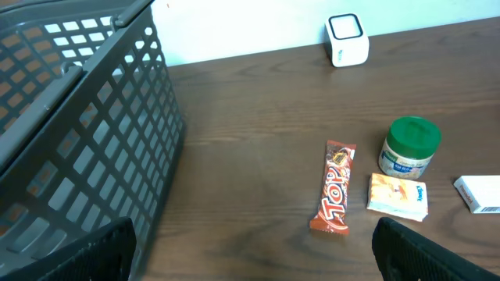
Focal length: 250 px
1. A stop to keep the green lid from being shoved away by the gripper should go on which side of the green lid, right or left, in the camera's view?
right
2. Turned upside down by a half turn, would the image show the green lid in its right half?
no
